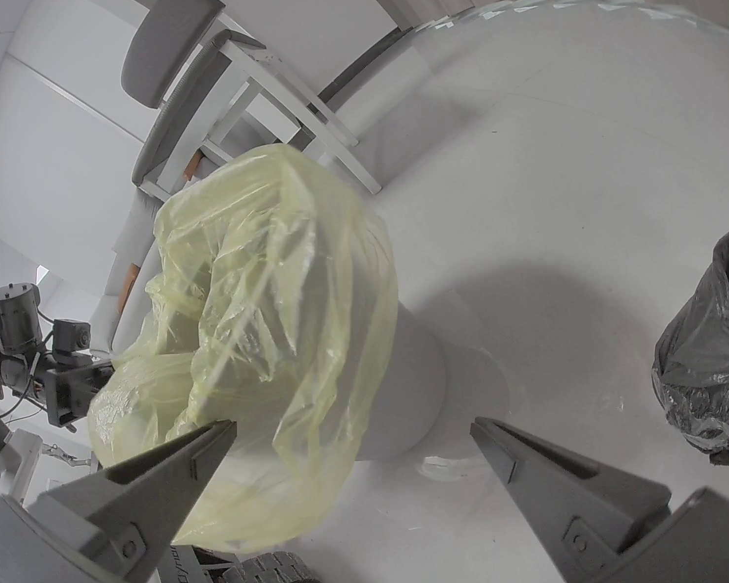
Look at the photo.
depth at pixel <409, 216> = 443 mm
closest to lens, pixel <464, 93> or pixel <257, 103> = pixel <464, 93>
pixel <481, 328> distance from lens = 271 mm
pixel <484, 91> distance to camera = 473 mm
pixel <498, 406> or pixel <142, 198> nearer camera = pixel <498, 406>
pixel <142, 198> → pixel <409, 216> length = 2151 mm
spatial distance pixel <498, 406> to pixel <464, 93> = 689 mm
